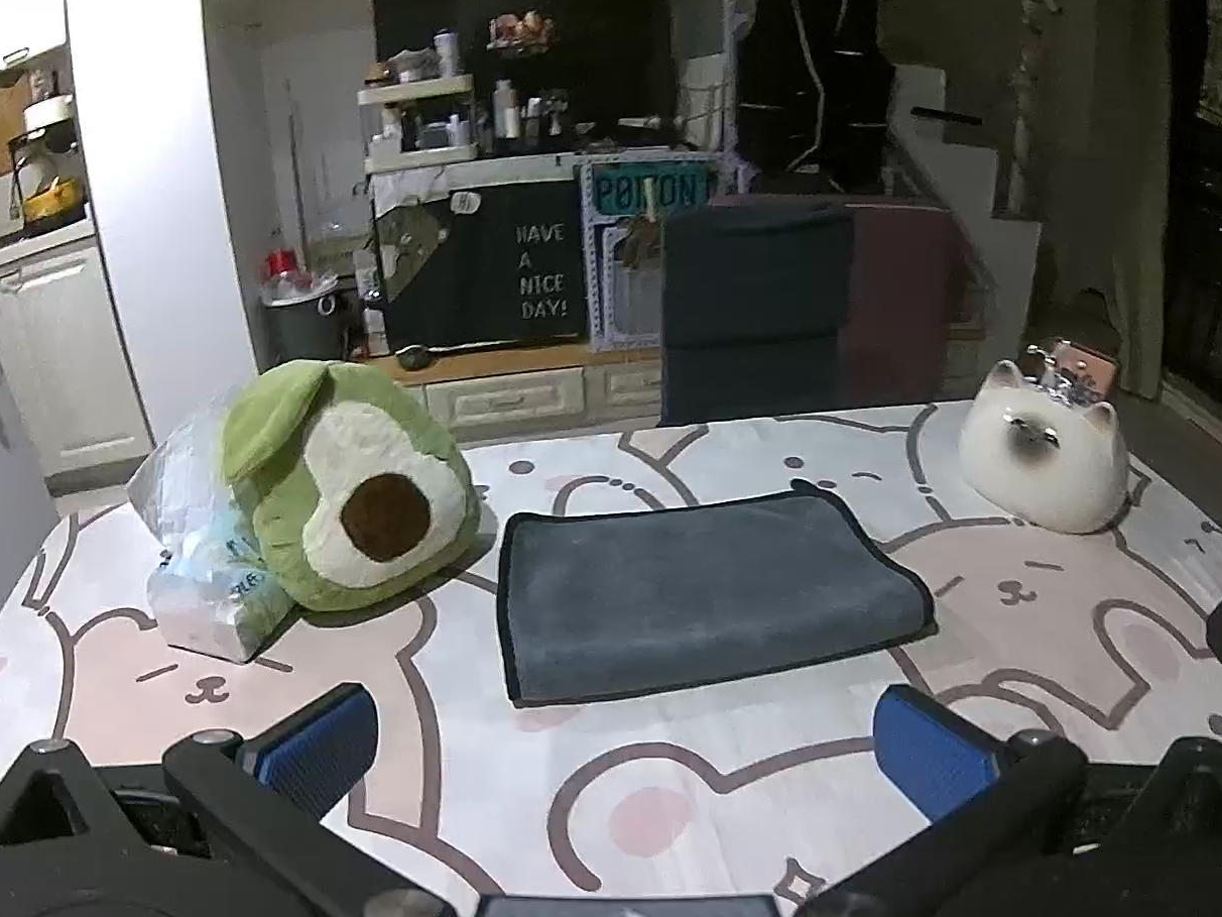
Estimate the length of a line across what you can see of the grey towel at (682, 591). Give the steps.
True size ≈ 30.5 cm
Opposite edges: (497, 614), (900, 566)
Size in pixels = √((900 − 497)² + (614 − 566)²) = 406 px
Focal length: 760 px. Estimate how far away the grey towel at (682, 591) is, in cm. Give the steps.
Distance = focal length × true size ÷ size in pixels = 760 × 30.5 ÷ 406 = 57.1 cm
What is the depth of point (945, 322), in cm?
222.7
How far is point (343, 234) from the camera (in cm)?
234.9
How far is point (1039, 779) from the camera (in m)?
0.081
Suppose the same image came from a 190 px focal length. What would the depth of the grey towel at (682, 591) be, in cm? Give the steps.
Distance = focal length × true size ÷ size in pixels = 190 × 30.5 ÷ 406 = 14.3 cm
